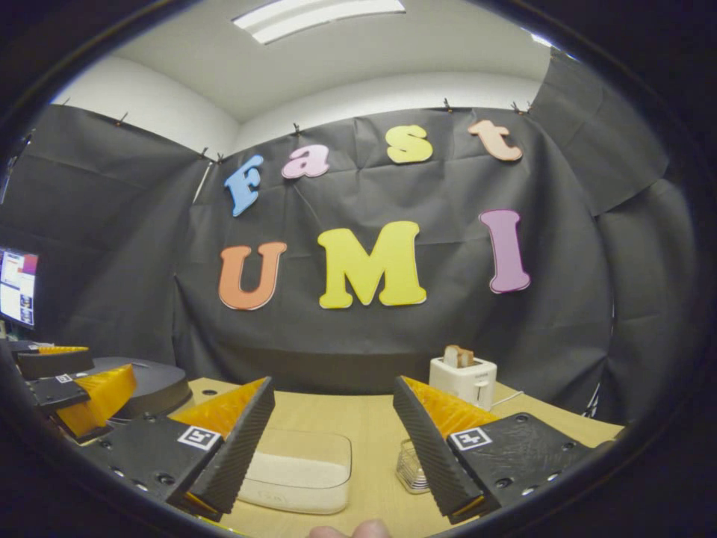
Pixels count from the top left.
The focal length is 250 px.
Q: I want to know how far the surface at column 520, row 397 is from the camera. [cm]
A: 50.0 cm.
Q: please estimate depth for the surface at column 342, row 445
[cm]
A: 38.3 cm.
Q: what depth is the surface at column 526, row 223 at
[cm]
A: The camera is 68.2 cm from the surface at column 526, row 223.
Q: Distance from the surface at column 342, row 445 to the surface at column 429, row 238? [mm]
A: Straight line: 708 mm.
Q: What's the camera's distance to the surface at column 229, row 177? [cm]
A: It's 117.9 cm away.
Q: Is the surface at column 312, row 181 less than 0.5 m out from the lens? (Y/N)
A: N.
